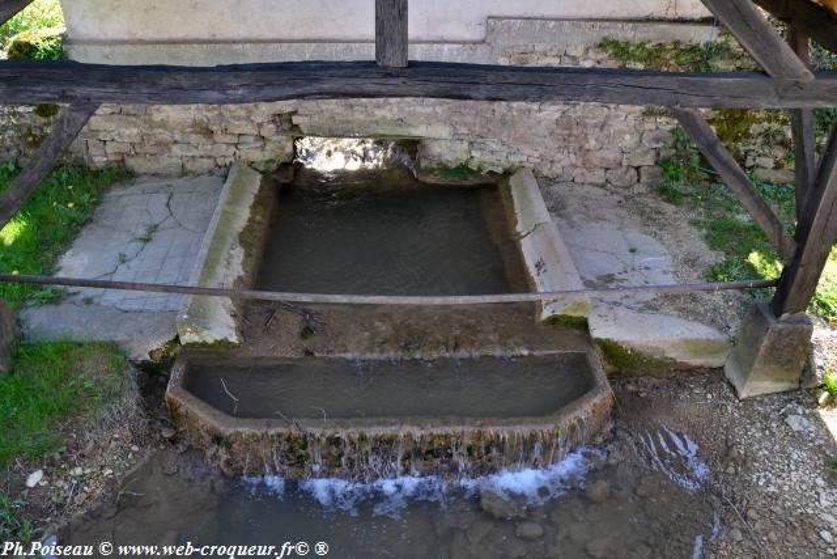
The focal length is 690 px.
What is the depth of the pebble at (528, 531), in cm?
366.0
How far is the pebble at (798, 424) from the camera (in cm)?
414.5
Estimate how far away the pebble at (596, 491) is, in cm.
385.7
